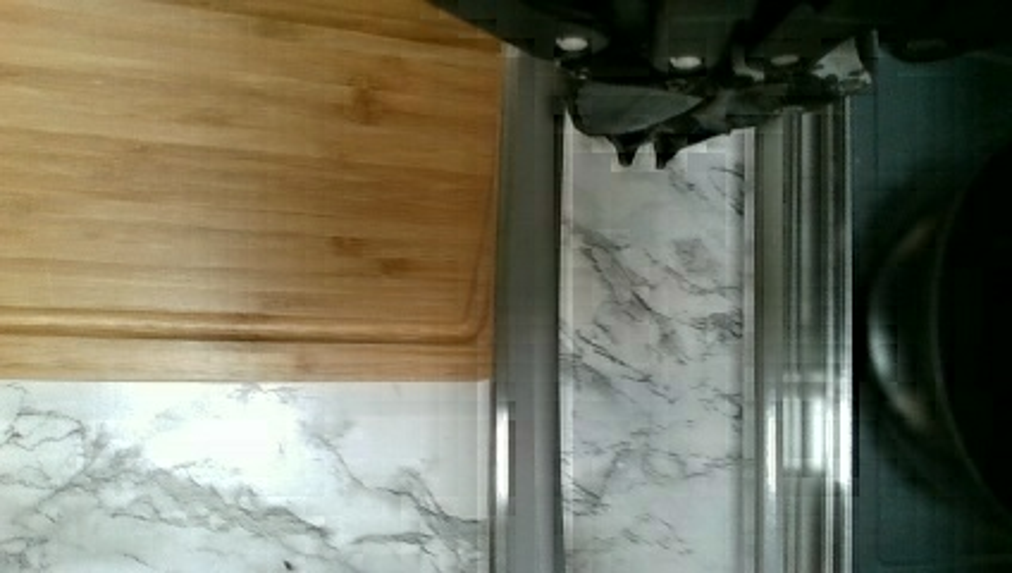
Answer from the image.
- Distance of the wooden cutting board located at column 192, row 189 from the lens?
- About 26.2 centimeters.
